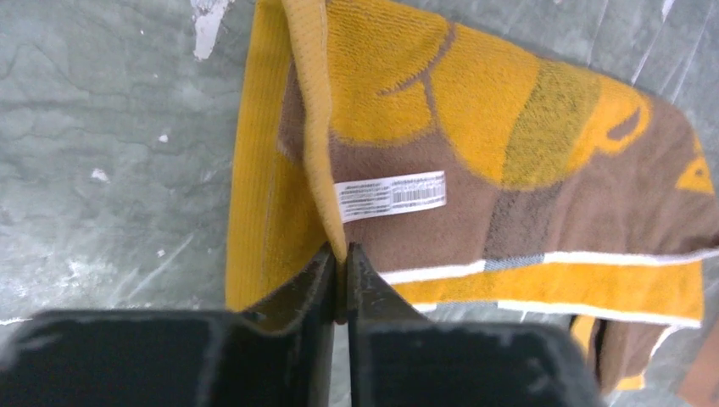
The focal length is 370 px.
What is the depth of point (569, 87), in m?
0.18
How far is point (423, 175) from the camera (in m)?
0.17
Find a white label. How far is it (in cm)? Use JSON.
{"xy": [403, 194], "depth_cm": 16.3}
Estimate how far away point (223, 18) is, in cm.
11.9
